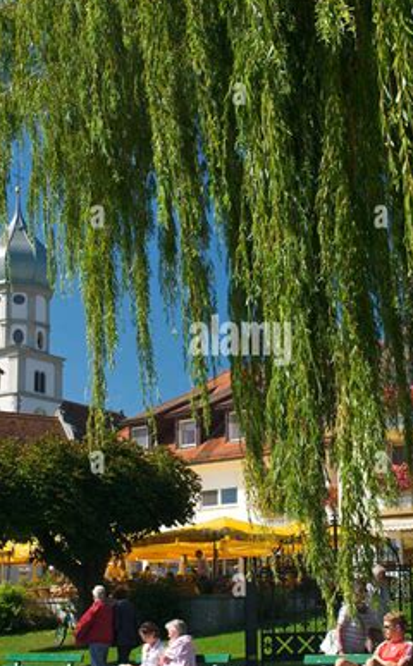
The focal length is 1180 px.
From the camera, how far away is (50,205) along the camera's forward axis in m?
8.60

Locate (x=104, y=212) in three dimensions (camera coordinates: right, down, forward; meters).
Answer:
(-0.67, -0.79, 7.79)

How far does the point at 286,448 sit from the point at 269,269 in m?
0.94

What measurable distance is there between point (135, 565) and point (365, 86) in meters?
43.7

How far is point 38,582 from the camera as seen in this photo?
4184cm

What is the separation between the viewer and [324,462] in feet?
20.2

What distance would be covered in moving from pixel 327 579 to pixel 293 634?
11.8 m

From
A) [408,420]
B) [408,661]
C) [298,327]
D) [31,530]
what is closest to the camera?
[298,327]

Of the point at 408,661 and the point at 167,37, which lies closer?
the point at 167,37

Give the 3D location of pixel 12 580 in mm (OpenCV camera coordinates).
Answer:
(-8356, 10698, 50721)

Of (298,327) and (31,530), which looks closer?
(298,327)

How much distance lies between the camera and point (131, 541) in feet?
112

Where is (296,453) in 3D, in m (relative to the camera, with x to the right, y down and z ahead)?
(0.47, 0.62, 6.08)

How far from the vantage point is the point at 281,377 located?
614 cm

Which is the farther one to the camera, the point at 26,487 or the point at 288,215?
the point at 26,487

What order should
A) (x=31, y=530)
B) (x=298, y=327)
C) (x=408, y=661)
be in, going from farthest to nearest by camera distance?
(x=31, y=530)
(x=408, y=661)
(x=298, y=327)

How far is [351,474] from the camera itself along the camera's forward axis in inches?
235

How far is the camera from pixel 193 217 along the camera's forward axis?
7.05 m

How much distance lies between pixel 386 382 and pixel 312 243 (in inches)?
47.3

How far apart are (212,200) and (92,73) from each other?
1.38 meters

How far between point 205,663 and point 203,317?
813 cm

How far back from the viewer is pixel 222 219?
7068 mm

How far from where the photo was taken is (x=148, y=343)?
25.4 ft
